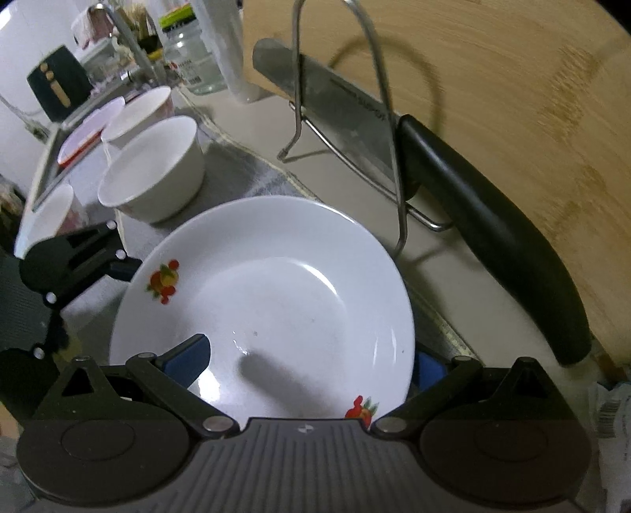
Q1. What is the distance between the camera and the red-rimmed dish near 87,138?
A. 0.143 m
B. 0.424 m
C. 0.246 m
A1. B. 0.424 m

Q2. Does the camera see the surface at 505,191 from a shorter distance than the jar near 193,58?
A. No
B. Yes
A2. B. Yes

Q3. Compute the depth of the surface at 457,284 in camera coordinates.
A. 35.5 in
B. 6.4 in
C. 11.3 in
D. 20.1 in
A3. B. 6.4 in

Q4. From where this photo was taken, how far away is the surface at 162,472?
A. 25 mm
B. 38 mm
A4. B. 38 mm

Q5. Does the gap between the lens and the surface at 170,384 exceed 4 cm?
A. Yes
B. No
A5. A. Yes

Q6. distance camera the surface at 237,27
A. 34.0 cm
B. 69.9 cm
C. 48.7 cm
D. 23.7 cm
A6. D. 23.7 cm

